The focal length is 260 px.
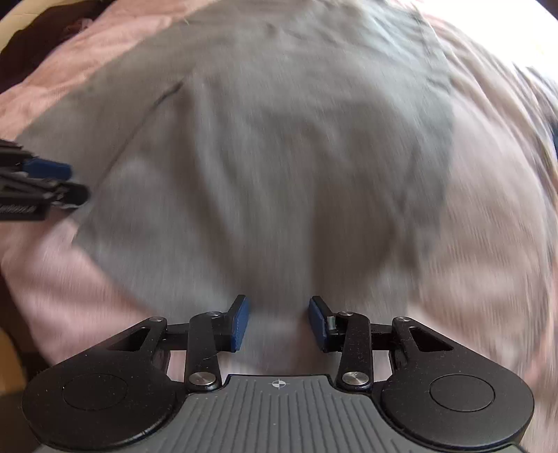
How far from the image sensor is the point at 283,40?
22.8 centimetres

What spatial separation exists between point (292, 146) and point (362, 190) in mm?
58

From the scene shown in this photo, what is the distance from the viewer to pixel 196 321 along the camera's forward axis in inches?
3.49

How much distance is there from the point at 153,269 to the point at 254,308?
6.8cm

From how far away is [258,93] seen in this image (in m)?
0.193

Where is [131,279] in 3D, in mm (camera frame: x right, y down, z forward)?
(-95, 25, 147)

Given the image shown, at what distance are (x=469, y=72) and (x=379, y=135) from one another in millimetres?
288

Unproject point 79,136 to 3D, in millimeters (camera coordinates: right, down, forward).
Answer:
(-192, -100, 180)

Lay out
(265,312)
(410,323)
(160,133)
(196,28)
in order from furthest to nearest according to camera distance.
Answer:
(196,28)
(160,133)
(265,312)
(410,323)

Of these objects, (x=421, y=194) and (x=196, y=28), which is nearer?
(x=421, y=194)

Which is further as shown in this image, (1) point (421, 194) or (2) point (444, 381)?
(1) point (421, 194)

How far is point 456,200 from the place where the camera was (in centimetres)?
16.1

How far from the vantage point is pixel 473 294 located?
0.144m

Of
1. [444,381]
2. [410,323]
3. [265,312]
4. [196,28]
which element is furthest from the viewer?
[196,28]

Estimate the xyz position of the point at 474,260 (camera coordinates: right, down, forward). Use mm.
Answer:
(144, 15, 152)

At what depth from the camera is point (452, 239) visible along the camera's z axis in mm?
156

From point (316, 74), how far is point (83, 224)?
0.238 m

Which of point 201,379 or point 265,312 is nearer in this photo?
point 201,379

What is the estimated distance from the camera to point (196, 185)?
0.546 ft

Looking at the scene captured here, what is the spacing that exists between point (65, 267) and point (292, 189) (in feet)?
0.567

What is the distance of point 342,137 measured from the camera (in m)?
0.179

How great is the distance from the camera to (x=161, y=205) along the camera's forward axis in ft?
0.531
